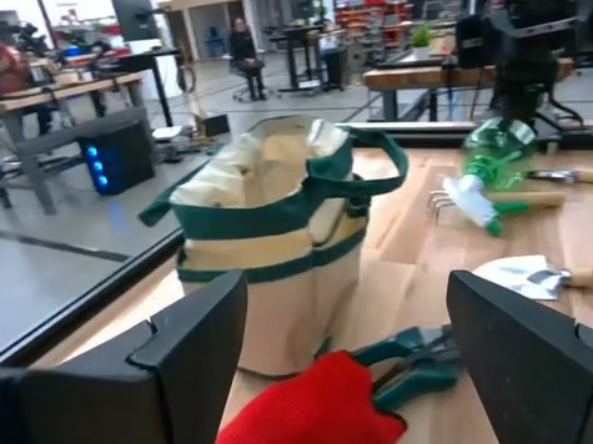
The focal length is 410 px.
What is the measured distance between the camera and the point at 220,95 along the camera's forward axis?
5.820 meters

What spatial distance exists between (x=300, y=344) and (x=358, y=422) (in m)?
0.086

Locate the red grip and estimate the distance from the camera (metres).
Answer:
(312,403), 0.197 metres

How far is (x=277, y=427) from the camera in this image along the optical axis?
0.188 metres

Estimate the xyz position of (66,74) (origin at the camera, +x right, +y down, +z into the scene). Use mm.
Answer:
(-1885, -1216, 3394)

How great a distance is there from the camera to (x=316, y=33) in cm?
568.6

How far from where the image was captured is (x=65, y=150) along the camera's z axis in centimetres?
339.3

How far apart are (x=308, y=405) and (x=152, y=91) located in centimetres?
489.3

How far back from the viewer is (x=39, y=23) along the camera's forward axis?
12.380 ft

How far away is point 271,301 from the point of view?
0.835 feet

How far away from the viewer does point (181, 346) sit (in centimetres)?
6.7

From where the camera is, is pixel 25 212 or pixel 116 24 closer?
pixel 25 212

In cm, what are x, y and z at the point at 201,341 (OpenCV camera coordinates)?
(-1.7, 2.2, 7.4)

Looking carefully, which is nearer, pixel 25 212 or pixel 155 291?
pixel 155 291

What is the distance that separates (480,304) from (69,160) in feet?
12.291

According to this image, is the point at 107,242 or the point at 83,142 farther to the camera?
the point at 83,142

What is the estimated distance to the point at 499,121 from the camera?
0.516 m

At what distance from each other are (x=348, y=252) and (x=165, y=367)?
235 mm
